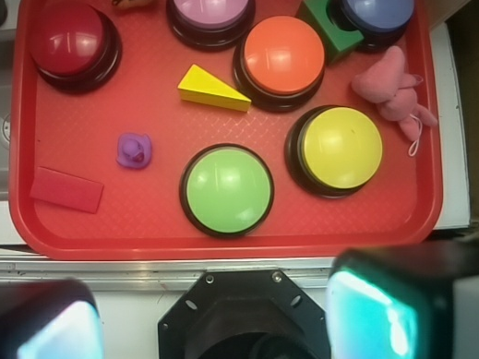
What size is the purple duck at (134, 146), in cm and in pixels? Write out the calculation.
Real size ~ 3.1 cm
Opposite edges: (133, 168), (135, 134)
Apparent size = sqrt((135 - 133)**2 + (168 - 134)**2) = 34 px
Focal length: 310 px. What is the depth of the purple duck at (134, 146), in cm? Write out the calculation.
Depth = focal length * real size / apparent size = 310 * 3.1 / 34 = 28.3 cm
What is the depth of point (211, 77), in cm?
25.8
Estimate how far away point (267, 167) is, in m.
0.265
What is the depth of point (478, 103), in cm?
28.1
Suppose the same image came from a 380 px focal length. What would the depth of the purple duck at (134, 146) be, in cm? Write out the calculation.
Depth = focal length * real size / apparent size = 380 * 3.1 / 34 = 34.6 cm
